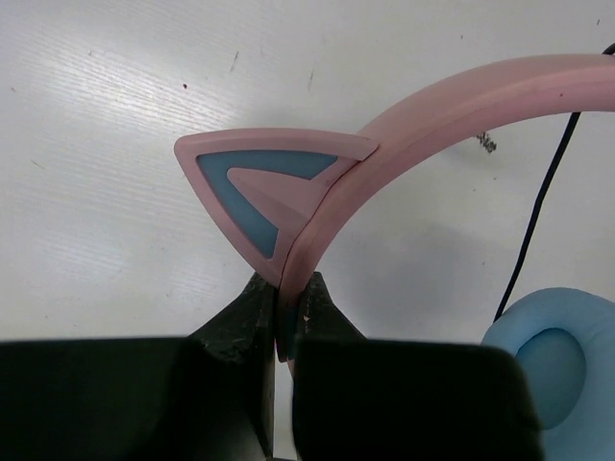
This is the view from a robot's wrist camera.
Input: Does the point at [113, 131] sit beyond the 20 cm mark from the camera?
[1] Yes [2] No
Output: 1
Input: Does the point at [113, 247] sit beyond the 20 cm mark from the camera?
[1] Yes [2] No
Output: 1
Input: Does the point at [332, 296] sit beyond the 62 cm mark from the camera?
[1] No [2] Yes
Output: 1
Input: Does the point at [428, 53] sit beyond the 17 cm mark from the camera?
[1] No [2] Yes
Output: 2
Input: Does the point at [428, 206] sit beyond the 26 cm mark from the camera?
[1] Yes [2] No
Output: 1
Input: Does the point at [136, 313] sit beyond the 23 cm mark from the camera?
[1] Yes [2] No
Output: 1
